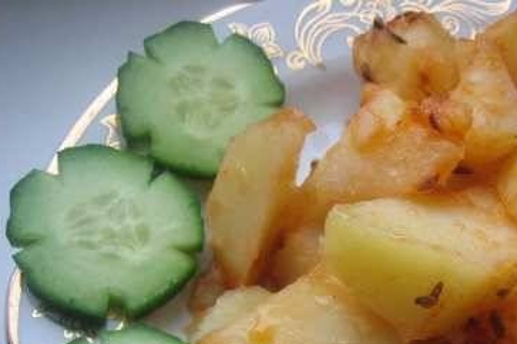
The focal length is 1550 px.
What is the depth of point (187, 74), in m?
0.367
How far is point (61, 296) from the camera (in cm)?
33.0
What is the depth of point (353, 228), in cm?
29.7
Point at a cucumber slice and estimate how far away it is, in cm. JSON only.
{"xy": [104, 233], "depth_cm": 33.9}
